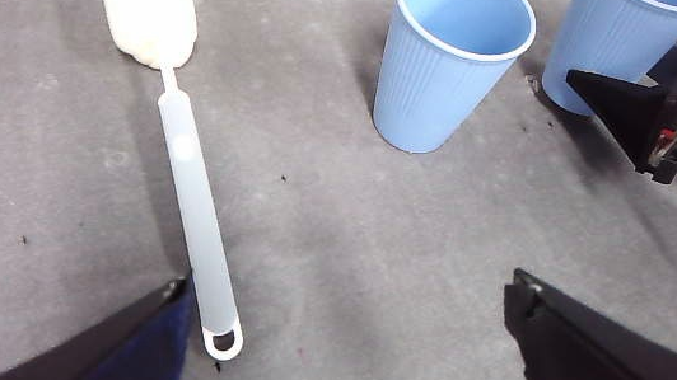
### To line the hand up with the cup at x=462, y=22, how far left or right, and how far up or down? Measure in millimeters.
Right: 70 mm, then up: 34 mm.

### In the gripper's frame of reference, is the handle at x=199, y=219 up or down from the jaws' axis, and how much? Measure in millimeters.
Down: 63 mm.

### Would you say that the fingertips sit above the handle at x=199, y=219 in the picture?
No.

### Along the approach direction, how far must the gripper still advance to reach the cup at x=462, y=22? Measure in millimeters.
262 mm.

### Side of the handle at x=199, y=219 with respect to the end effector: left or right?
Left.

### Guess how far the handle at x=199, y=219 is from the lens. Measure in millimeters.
319 mm.

